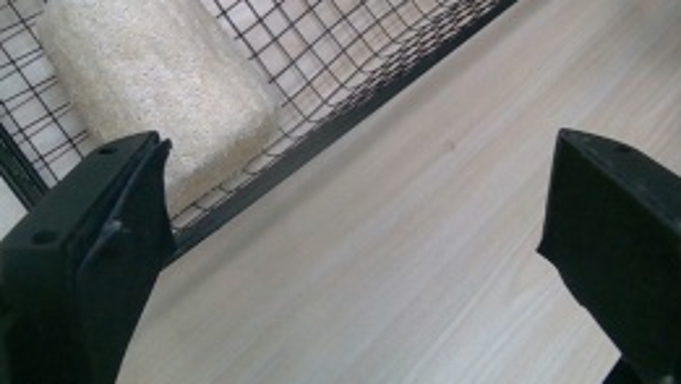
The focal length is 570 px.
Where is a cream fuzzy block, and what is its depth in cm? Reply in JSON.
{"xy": [155, 71], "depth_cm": 18.7}
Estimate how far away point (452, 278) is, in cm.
28.1
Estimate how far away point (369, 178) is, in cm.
27.5
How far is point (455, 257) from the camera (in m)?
0.284
